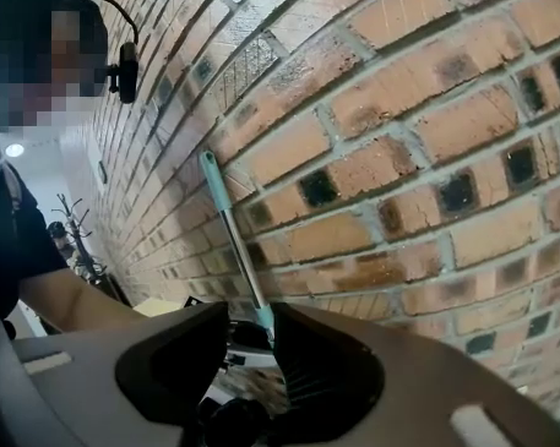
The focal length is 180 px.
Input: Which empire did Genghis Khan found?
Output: Genghis Khan founded the Mongol Empire.
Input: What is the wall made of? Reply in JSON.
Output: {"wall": "brick"}
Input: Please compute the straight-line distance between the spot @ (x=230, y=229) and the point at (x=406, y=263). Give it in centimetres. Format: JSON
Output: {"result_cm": 25.2}
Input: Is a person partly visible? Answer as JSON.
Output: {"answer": "yes"}
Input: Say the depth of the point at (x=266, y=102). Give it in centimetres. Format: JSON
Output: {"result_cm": 20.2}
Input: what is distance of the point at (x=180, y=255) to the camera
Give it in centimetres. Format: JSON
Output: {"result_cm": 46.1}
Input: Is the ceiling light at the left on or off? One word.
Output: On
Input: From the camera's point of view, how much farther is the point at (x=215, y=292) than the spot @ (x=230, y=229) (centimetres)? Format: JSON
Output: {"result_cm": 14.2}
